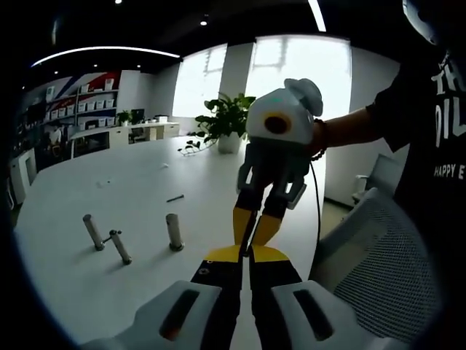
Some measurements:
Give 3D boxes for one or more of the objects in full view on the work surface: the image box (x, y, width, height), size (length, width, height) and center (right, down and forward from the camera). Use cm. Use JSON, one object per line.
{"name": "metal cylinder", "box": [166, 214, 18, 38], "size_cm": [2.3, 1.4, 6.6], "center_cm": [-9.4, 9.4, 22.0]}

